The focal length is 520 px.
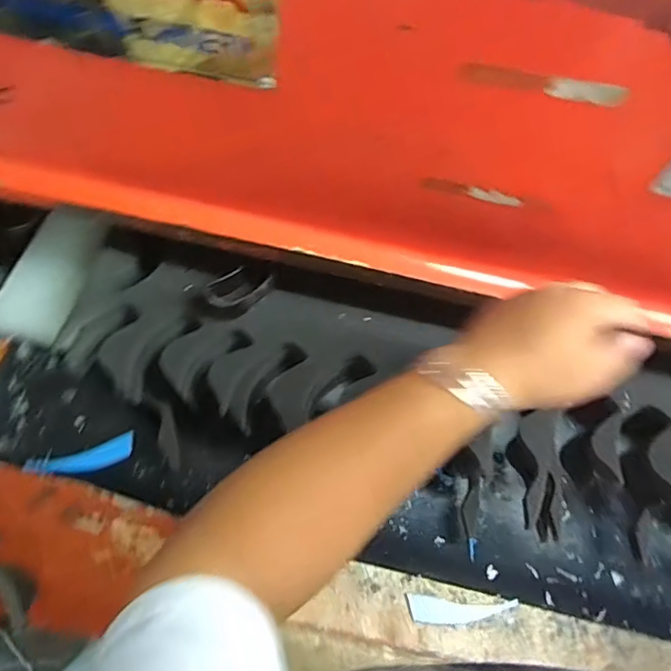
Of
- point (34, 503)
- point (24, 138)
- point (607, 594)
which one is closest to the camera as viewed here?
point (24, 138)

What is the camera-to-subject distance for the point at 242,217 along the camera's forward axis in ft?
1.447

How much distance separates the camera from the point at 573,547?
536 millimetres

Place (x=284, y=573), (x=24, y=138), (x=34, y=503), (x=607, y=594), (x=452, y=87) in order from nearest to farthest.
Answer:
(x=284, y=573) → (x=452, y=87) → (x=24, y=138) → (x=34, y=503) → (x=607, y=594)

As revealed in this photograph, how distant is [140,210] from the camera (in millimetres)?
437

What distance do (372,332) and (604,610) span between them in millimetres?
322

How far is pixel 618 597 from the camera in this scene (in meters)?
0.515

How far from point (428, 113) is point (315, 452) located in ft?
0.773

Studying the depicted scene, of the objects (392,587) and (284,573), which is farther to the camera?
(392,587)

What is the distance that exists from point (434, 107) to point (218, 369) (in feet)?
0.948

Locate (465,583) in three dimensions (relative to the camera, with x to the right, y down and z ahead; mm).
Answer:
(118, 224, 494)

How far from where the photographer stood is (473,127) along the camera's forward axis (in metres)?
0.353

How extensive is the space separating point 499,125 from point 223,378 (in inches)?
12.23

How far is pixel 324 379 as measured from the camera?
49.4 centimetres

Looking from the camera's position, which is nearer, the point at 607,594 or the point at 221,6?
the point at 221,6

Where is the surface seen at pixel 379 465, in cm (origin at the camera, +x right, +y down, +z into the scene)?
(2.6, 7.7, 31.7)

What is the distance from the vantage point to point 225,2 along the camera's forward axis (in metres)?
0.293

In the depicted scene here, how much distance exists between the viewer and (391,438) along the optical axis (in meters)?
0.318

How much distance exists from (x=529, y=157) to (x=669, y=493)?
32.0 centimetres

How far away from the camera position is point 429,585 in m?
0.487

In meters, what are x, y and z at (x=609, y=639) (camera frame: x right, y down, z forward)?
(0.241, 0.267, 0.488)

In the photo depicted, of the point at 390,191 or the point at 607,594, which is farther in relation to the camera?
the point at 607,594

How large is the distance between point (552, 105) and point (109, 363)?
1.354 ft
